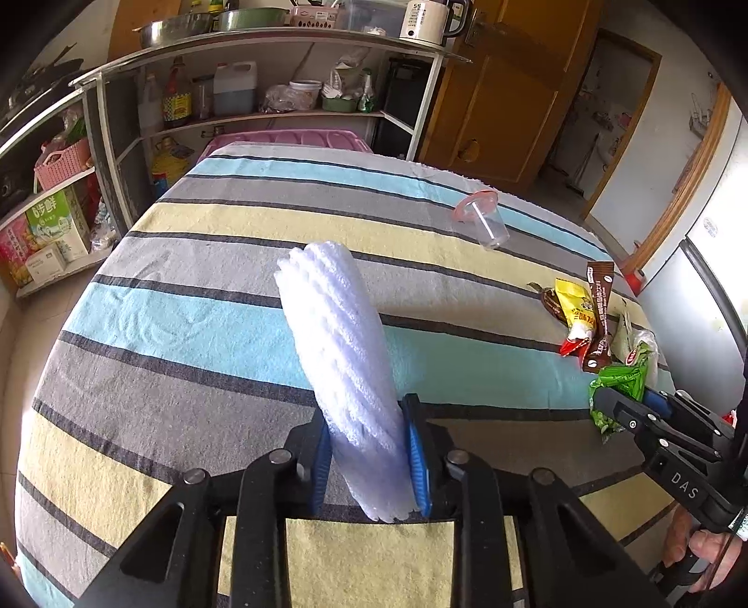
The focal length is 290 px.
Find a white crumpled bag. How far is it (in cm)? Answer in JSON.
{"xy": [341, 346], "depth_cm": 10.5}
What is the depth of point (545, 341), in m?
0.181
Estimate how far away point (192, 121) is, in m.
0.691
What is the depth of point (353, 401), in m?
0.098
